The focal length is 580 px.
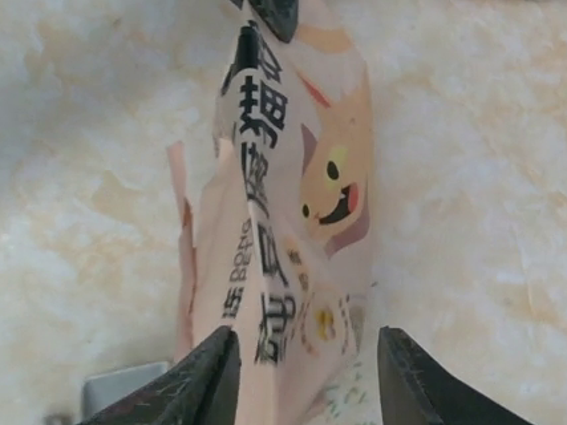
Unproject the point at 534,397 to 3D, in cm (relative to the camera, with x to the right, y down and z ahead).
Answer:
(18.5, 13.6, 40.0)

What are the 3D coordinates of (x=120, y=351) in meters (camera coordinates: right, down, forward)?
(-0.107, 0.092, 0.381)

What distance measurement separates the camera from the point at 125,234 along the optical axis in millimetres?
403

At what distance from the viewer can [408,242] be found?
0.423 meters

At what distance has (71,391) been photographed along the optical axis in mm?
371

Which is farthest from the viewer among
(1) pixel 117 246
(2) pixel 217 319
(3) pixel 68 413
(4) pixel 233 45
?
(4) pixel 233 45

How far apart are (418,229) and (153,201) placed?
0.194 meters

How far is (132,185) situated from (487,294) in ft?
0.888

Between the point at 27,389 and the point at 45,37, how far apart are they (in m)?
0.247

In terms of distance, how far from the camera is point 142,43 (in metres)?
0.443

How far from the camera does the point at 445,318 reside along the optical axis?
0.410 metres

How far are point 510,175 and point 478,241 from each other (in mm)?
62

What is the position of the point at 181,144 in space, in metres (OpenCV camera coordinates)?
(-0.072, -0.048, 0.424)

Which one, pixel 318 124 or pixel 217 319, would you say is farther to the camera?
pixel 318 124

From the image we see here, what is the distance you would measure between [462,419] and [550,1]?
20.06 inches

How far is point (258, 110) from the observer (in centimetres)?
25.2

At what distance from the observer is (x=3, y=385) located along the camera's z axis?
36.8 centimetres

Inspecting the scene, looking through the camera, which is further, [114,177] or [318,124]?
[114,177]

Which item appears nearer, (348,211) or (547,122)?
(348,211)

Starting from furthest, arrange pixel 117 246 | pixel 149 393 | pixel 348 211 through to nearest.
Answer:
pixel 117 246, pixel 348 211, pixel 149 393

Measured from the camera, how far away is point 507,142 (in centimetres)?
45.4

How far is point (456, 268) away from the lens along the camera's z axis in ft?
1.381

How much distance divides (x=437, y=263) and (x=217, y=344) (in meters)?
0.321
